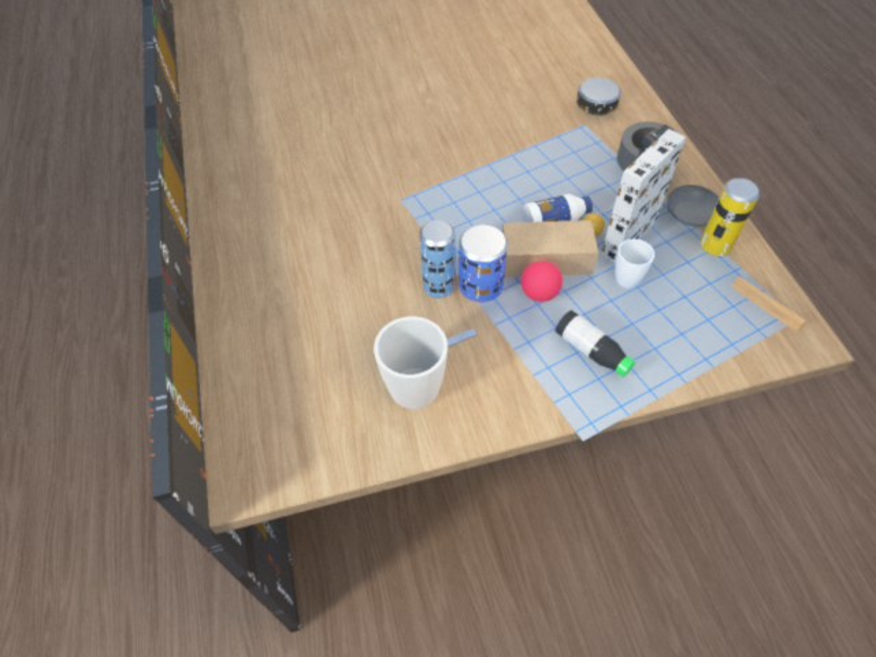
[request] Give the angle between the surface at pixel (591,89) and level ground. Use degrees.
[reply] 1
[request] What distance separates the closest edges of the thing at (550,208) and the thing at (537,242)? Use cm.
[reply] 1
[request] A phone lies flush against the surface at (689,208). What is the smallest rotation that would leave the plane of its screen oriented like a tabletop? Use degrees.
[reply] 1
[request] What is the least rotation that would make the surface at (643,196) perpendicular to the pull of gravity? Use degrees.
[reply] 89
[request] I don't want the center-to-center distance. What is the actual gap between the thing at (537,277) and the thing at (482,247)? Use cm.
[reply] 3
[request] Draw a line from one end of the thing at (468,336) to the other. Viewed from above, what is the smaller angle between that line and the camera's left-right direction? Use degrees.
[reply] 26
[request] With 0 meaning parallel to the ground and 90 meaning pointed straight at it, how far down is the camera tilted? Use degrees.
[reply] 55
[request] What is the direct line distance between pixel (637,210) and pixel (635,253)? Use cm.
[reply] 8
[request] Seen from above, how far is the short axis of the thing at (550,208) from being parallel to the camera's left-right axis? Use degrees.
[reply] 74
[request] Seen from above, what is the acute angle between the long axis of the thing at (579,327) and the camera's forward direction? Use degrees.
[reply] 43
